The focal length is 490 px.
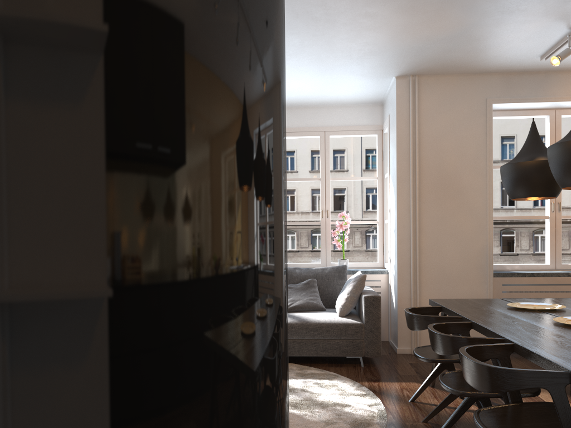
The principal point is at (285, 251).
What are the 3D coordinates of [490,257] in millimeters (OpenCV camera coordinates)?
(2043, 66, 4903)

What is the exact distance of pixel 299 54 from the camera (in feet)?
14.2

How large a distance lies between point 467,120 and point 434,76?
548 millimetres

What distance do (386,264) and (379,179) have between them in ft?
3.41

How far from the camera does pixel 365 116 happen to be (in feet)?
19.4

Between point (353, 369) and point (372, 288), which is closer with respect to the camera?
point (353, 369)

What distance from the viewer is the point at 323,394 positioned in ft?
11.9

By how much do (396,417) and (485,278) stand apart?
2301 millimetres

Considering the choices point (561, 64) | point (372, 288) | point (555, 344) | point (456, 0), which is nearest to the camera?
point (555, 344)

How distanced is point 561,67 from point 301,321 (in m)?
3.47

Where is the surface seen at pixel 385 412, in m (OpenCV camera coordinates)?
(0.66, 1.06, 3.25)

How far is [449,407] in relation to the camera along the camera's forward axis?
132 inches

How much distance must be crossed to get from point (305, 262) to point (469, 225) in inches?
2180

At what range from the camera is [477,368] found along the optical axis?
74.1 inches

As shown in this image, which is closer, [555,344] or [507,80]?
[555,344]

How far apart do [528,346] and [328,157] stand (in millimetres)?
4156

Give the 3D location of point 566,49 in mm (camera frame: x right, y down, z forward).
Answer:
(2209, -1581, 3872)

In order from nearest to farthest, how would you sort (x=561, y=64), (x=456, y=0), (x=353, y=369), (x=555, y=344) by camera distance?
(x=555, y=344)
(x=456, y=0)
(x=353, y=369)
(x=561, y=64)

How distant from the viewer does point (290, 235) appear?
200 ft

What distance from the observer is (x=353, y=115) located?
19.4 ft

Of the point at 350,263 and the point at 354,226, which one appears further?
the point at 354,226

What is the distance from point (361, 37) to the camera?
3990 mm

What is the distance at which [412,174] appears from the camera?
4918 mm
